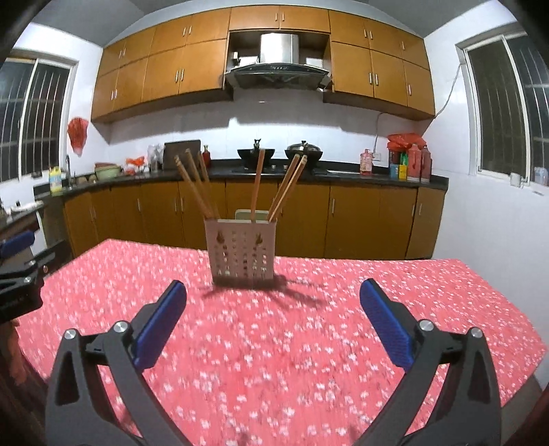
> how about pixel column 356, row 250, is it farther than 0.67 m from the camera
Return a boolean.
True
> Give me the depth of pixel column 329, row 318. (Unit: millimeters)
Approx. 331 mm
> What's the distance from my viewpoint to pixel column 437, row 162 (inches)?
Approx. 60.9 in
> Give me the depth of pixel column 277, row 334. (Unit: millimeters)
Approx. 294 mm
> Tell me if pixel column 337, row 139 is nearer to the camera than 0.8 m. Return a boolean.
False
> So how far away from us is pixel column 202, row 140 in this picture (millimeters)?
Approx. 1924 mm
